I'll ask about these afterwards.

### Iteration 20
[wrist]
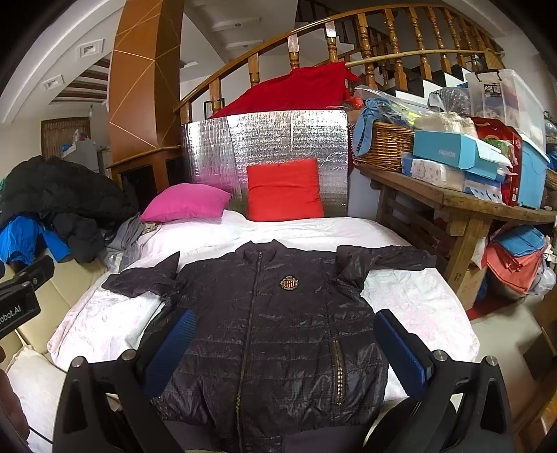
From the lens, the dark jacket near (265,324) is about 16.4 in away.
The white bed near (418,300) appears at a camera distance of 18.0 in.

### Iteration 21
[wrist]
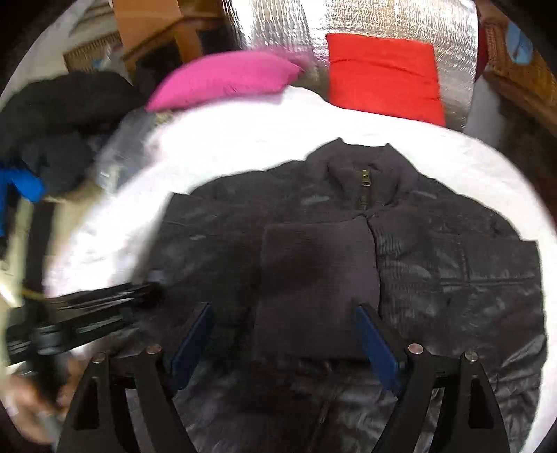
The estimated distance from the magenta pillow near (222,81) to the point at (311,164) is 12.7 in.

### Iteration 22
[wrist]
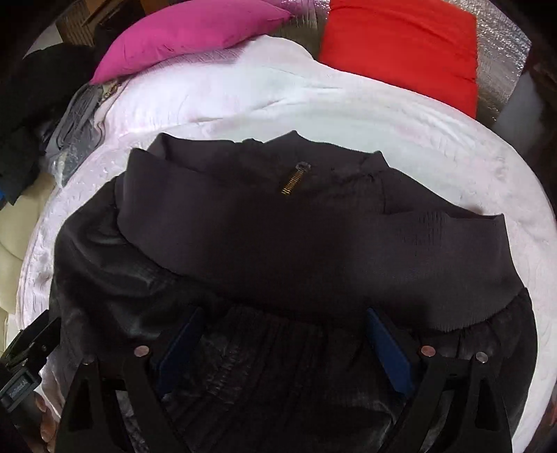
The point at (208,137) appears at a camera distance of 9.4 in.
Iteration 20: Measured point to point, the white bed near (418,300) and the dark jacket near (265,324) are 15.3 in apart.
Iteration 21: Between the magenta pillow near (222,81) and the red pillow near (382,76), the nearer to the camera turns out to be the magenta pillow.
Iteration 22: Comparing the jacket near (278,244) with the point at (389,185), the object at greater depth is the point at (389,185).
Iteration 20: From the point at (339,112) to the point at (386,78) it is 98.0 in.
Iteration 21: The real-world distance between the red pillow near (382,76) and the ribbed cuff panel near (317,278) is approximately 26.7 in.
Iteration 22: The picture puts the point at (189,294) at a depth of 4.5 in.
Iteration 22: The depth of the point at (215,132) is 9.5 in.
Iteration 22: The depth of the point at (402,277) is 4.4 in.
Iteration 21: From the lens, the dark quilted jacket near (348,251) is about 6.3 in away.
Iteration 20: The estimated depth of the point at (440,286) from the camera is 19.2 in.
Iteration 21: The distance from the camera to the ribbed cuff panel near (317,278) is 6.1 in.
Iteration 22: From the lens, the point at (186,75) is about 9.5 in away.
